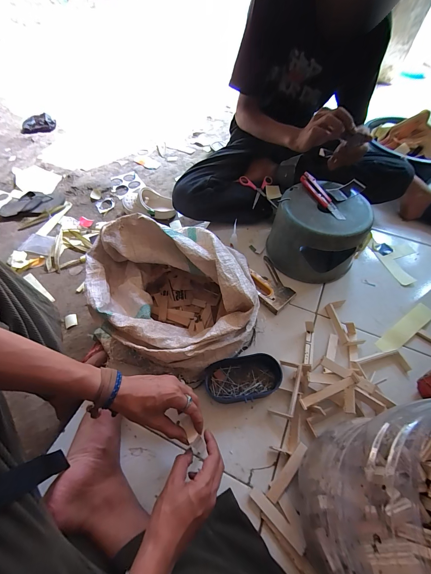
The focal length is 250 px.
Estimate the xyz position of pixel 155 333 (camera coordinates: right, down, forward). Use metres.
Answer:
(-0.117, 0.091, 0.496)

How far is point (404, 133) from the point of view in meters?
0.969

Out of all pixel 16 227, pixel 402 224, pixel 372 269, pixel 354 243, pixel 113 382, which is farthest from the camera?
pixel 16 227

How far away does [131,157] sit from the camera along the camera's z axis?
1.280 meters

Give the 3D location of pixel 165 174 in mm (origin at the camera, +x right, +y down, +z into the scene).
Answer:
(-229, -522, 1170)

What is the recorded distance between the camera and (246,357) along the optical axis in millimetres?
535

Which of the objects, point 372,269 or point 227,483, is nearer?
point 227,483

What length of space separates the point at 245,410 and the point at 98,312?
1.172 ft

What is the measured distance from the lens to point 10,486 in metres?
0.294

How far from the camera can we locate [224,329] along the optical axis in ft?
1.525

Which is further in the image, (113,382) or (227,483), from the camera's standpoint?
(227,483)

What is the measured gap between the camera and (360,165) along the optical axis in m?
0.723

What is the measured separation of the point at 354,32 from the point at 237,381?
2.759ft

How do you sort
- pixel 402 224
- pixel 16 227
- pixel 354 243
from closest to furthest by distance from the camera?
pixel 354 243
pixel 402 224
pixel 16 227

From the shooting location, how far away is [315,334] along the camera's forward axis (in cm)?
61.1

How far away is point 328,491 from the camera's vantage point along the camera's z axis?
0.341 meters

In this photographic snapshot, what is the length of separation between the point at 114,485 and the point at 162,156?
4.188ft

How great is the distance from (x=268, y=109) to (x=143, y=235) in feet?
1.954

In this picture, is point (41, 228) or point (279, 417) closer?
point (279, 417)

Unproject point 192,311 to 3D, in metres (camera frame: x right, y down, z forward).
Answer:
(-0.057, 0.062, 0.637)

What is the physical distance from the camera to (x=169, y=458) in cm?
47.1

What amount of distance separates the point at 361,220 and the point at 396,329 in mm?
273

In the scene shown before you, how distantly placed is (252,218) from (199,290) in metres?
0.312
